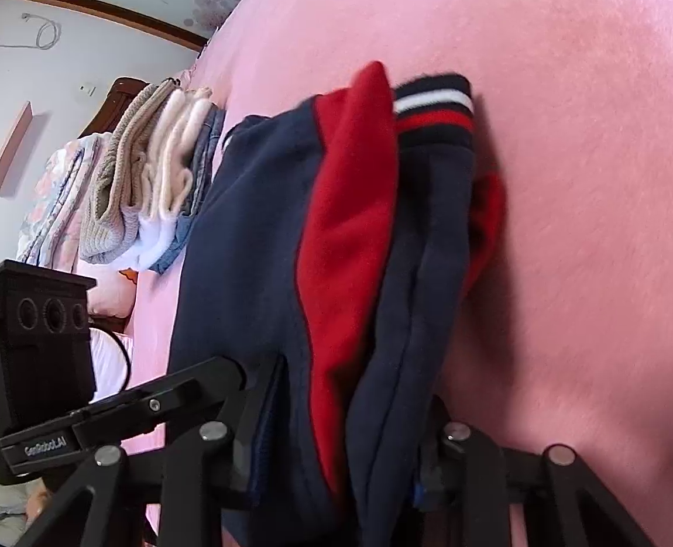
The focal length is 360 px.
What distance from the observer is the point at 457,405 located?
111mm

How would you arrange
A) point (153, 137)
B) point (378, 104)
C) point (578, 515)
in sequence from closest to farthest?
point (578, 515), point (378, 104), point (153, 137)

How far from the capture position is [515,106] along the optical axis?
0.360 feet

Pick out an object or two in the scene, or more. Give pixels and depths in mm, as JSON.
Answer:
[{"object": "pink cover", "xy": [624, 159], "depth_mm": 75}]

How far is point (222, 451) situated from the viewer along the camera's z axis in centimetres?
7.2

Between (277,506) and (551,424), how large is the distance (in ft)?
0.268

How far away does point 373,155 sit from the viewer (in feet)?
0.286

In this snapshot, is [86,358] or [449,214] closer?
[449,214]

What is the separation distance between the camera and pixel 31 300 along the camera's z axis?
5.25 inches

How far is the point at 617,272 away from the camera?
75 mm

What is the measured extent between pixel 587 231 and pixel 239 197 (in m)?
0.113

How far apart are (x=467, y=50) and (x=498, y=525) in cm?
17.3

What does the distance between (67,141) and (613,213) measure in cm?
212.6

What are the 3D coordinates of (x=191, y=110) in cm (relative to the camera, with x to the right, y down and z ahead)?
(-23.9, -26.7, 51.1)

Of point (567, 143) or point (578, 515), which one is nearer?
point (578, 515)

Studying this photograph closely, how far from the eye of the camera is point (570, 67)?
9.0cm

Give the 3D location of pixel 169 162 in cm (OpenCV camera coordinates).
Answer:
(-25.0, -16.5, 47.8)

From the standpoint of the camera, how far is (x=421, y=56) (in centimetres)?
16.0
